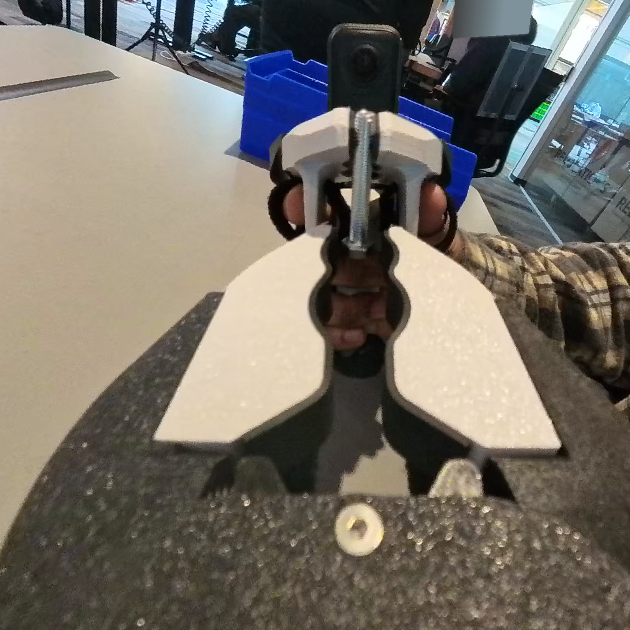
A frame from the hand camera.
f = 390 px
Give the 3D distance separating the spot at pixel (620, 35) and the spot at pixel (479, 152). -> 275.7 centimetres
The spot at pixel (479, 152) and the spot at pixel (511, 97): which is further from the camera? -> the spot at pixel (479, 152)
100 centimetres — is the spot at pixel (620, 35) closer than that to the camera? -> no
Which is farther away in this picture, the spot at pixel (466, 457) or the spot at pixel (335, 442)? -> the spot at pixel (335, 442)
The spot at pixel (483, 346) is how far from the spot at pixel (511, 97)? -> 186.7 centimetres
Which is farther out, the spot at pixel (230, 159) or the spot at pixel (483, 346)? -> the spot at pixel (230, 159)
